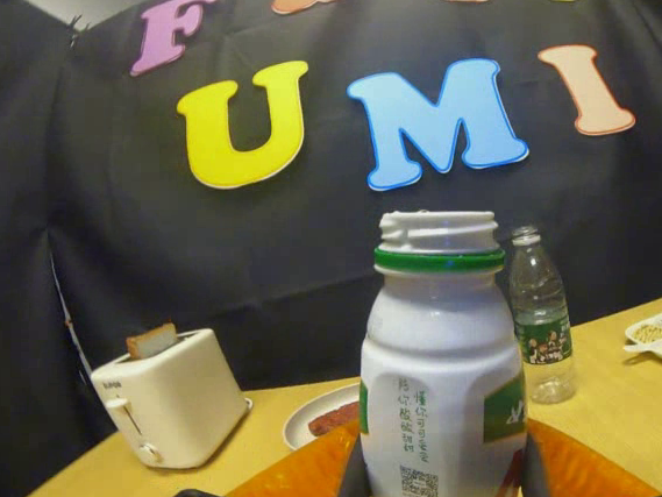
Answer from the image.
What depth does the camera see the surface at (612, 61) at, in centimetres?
68.9 centimetres
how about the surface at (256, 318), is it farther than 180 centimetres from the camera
Nope
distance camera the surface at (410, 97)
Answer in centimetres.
75.5 centimetres
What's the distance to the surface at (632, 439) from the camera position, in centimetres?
20.2 centimetres
